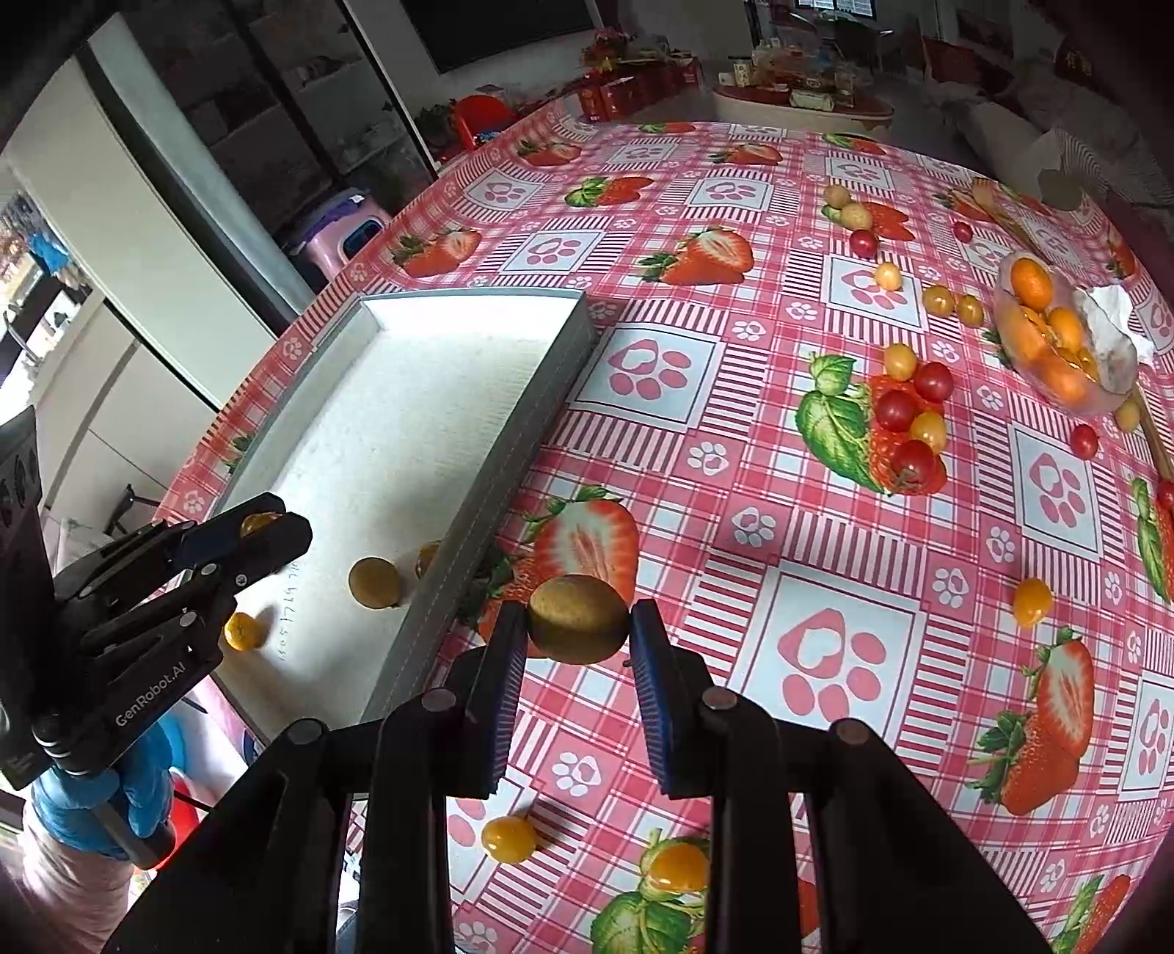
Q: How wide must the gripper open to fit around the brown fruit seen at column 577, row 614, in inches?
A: 1.0 in or so.
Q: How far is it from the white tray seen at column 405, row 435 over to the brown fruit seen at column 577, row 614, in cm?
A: My estimate is 19.8 cm.
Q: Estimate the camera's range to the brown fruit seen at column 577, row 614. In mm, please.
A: 111 mm.
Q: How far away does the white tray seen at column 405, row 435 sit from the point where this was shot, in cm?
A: 26.3 cm from the camera.
